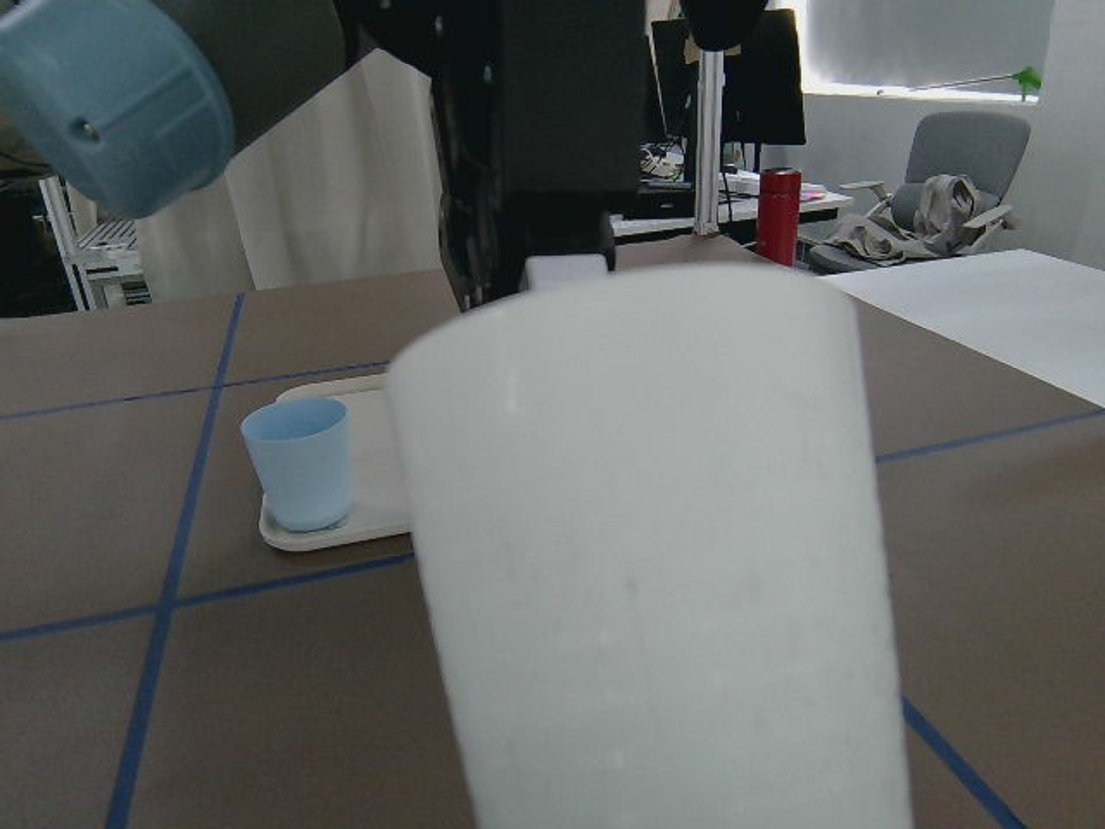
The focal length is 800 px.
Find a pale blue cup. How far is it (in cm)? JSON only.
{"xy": [297, 439], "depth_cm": 56.4}
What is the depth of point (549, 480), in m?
0.137
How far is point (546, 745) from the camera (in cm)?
14.3
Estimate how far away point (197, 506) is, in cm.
65.6
